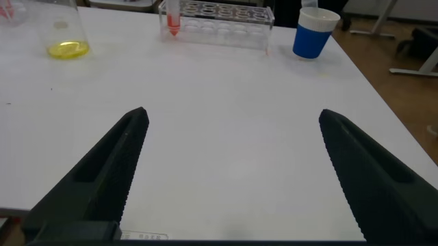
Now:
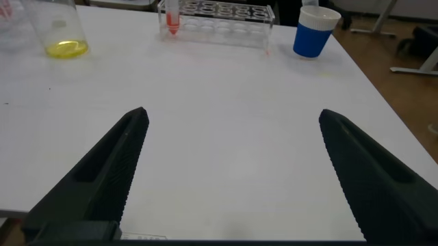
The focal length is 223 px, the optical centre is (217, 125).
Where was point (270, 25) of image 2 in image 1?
[270, 26]
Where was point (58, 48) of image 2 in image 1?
[59, 48]
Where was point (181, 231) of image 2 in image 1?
[181, 229]
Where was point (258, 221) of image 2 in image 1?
[258, 220]
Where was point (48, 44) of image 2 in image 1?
[49, 44]
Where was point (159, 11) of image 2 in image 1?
[160, 12]
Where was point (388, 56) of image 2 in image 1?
[387, 57]
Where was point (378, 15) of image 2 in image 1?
[377, 16]
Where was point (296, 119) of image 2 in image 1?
[296, 119]
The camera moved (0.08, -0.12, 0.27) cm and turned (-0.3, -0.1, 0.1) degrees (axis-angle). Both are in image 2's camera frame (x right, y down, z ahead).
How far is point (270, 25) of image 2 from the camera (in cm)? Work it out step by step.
In image 1: (270, 26)
Lens distortion: small
With the camera's turn undone = (270, 26) rotated by (0.3, 0.1, -0.1) degrees = (270, 24)
Disparity in y = 24 - 25 = -1 px, too small to triangulate
Estimated depth: about 47.1 cm
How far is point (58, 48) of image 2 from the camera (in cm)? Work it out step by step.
In image 1: (59, 48)
Lens distortion: small
With the camera's turn undone = (59, 48) rotated by (0.3, 0.1, -0.1) degrees = (59, 47)
Disparity in x = 59 - 58 = 1 px, too small to triangulate
Estimated depth: about 40.1 cm
